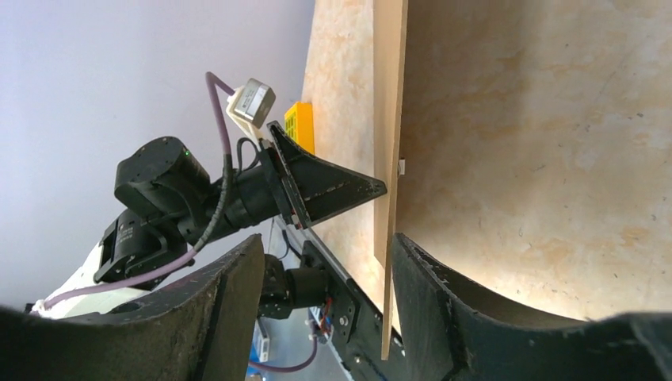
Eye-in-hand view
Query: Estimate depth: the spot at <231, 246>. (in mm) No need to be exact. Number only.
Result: 801
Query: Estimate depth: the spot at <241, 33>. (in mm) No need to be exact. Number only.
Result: 652
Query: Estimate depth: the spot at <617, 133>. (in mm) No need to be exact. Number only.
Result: 209
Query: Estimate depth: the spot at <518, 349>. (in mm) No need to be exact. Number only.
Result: 48
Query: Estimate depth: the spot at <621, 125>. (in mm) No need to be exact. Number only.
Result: 207
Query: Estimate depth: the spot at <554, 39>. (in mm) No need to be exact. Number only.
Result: 244
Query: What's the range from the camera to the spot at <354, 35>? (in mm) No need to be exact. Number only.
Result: 500
